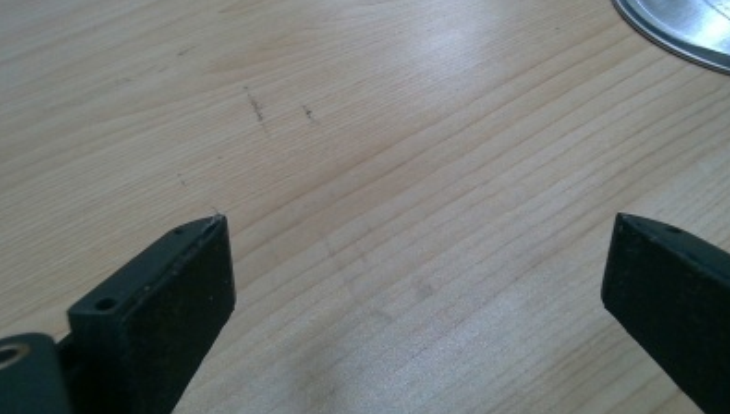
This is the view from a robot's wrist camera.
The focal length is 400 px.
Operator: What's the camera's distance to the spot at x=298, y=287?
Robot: 14.3 centimeters.
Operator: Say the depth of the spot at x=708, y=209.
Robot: About 13.5 centimeters.
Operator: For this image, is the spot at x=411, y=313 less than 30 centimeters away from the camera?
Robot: Yes
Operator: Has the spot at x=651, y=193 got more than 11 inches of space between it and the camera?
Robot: No
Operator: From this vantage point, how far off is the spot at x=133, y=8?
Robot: The spot at x=133, y=8 sits about 27.3 centimeters away.
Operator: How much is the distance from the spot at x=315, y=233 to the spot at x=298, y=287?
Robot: Around 2.2 centimeters, point to point.
